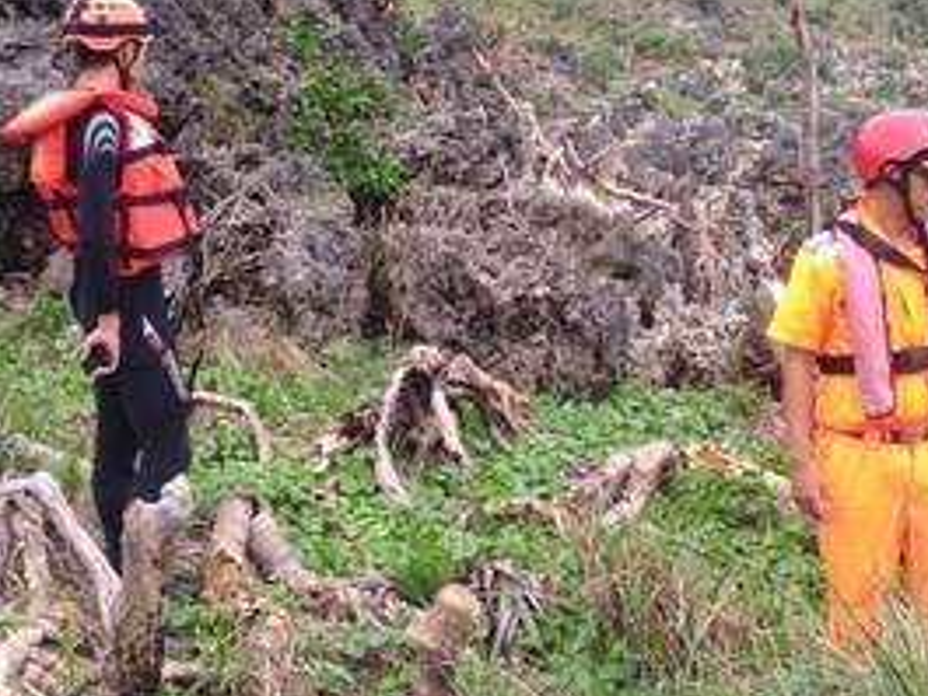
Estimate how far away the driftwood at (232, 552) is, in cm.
490.0
